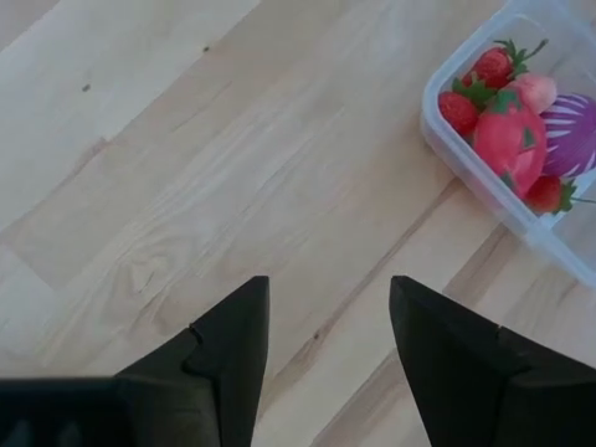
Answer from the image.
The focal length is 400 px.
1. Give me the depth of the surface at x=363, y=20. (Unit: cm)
Roughly 29.5 centimeters
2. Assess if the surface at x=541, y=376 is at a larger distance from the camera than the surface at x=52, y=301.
No
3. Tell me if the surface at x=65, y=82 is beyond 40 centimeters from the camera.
No
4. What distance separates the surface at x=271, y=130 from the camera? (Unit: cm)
Roughly 27.9 centimeters
